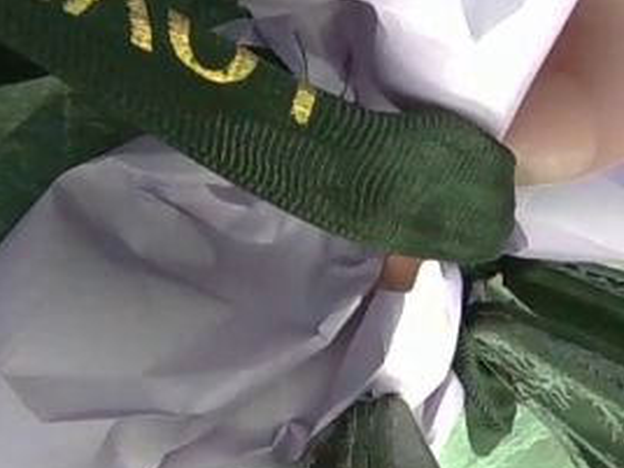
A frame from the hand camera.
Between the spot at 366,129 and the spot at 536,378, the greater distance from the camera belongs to the spot at 536,378.
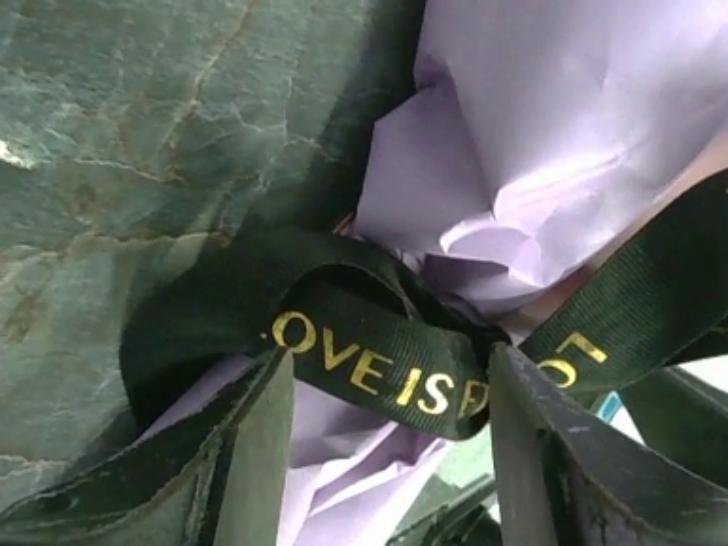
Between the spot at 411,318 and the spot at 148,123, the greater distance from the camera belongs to the spot at 411,318.
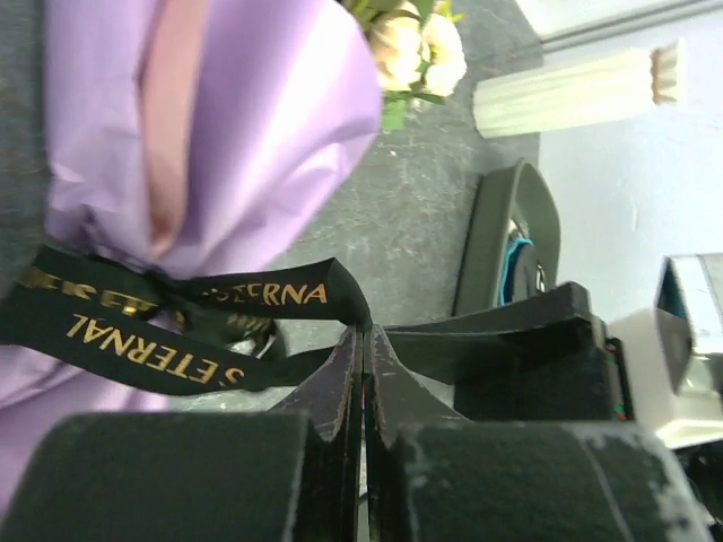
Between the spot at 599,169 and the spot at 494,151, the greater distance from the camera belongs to the spot at 599,169.
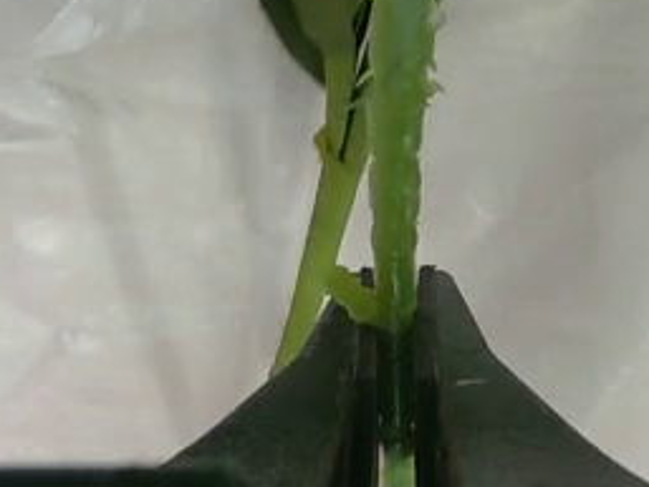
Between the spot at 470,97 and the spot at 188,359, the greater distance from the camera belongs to the spot at 188,359.
